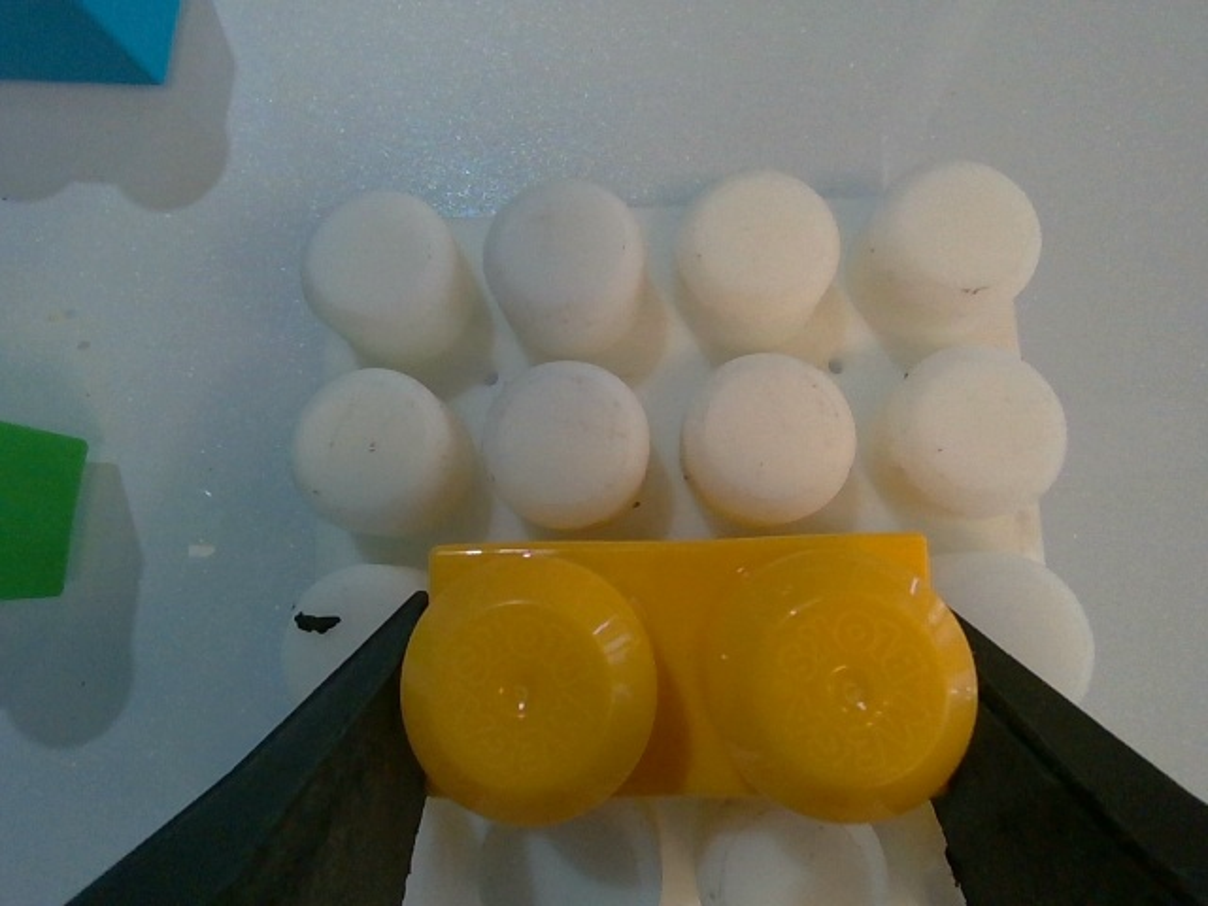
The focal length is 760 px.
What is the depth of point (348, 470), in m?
0.116
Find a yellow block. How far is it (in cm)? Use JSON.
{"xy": [689, 689], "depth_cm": 8.6}
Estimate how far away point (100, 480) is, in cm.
14.9
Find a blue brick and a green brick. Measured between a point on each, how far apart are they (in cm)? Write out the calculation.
Blue brick: pixel (87, 36), depth ≈ 14.7 cm
Green brick: pixel (36, 510), depth ≈ 13.8 cm
Difference in the image plane ≈ 9.3 cm
Depth difference = 14.7 − 13.8 = 0.9 cm
Total distance = √(difference in the image plane² + depth difference²) = √(9.3² + 0.9²) = 9.3 cm
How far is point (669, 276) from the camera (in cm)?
12.7
